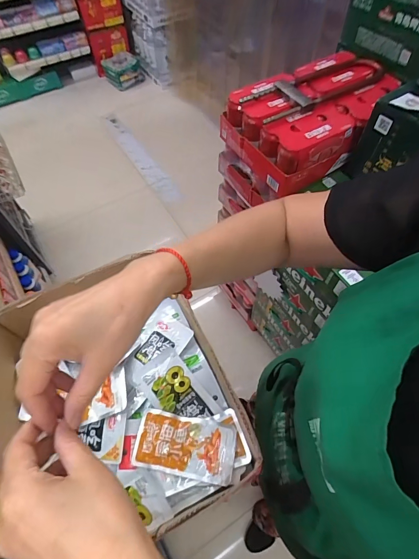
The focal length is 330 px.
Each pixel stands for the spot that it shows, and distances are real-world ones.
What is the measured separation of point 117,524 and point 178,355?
0.293 m

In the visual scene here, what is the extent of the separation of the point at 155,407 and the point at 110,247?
5.698ft

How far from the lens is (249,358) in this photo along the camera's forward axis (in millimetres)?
1499

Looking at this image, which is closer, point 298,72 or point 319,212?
point 319,212

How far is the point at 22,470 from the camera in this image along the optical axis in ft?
0.666

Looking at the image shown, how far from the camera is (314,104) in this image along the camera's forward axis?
0.753 meters

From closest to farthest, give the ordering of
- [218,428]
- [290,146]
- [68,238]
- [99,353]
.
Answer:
[99,353]
[218,428]
[290,146]
[68,238]

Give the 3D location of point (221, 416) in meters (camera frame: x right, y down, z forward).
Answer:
(0.016, 0.184, 0.442)

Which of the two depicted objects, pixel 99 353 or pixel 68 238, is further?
pixel 68 238

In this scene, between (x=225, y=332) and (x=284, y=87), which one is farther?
(x=225, y=332)

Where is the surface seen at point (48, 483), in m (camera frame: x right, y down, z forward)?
(-0.097, 0.122, 0.198)

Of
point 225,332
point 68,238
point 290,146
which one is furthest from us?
point 68,238

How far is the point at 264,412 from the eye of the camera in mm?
713

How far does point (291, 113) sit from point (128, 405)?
2.250 feet

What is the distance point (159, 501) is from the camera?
398mm

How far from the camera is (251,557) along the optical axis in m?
1.032

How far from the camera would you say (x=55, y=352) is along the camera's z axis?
0.228 metres

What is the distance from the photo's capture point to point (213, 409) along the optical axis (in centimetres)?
45.1

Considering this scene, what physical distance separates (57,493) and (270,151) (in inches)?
28.77

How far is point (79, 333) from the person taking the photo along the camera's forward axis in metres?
0.231

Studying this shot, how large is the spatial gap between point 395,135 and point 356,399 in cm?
63.5

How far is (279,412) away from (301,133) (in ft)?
1.875

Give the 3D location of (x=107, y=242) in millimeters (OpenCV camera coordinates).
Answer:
(-628, -226, 2033)
